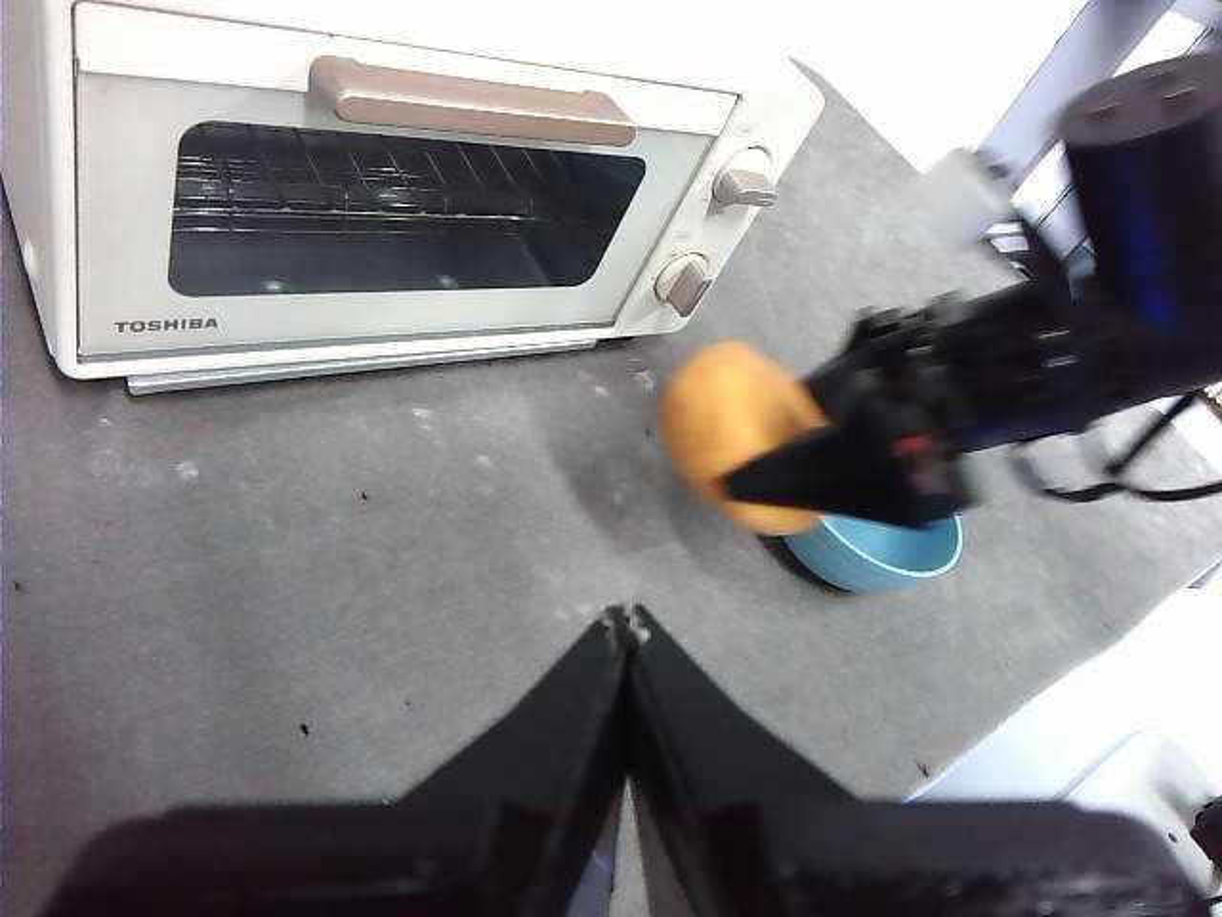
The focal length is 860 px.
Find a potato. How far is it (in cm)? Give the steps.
Location: (736, 430)
Endpoints: (704, 500), (797, 380)
Apparent size = sqrt((797 - 704)**2 + (500 - 380)**2) = 152 px
True size ~ 7.1 cm
Distance = focal length * true size / apparent size = 860 * 7.1 / 152 = 40.2 cm
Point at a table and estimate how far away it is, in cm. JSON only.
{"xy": [346, 575], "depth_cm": 40.2}
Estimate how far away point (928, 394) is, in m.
0.340
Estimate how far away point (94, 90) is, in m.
0.287
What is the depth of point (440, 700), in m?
0.383
